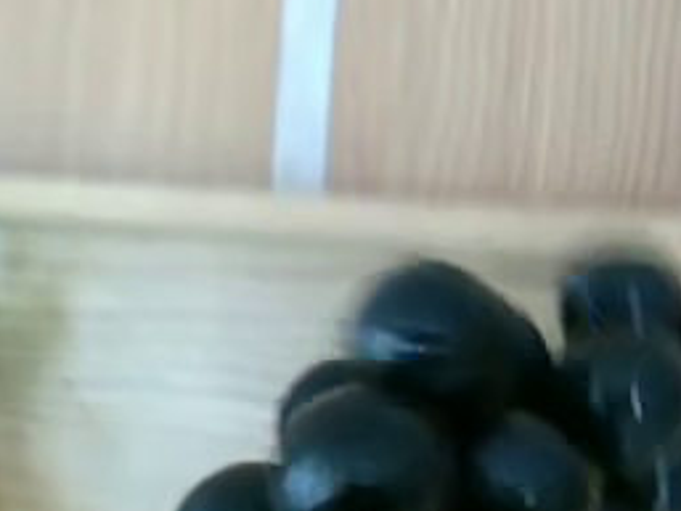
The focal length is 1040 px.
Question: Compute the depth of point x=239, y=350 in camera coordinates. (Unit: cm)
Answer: roughly 22 cm

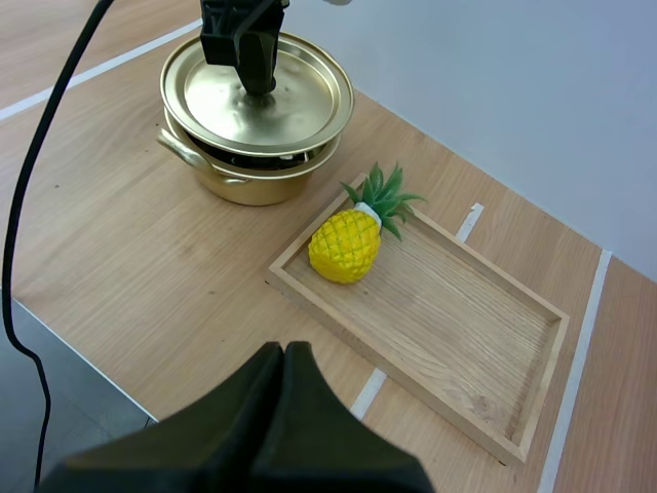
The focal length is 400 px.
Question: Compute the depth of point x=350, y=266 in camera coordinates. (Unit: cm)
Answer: roughly 33 cm

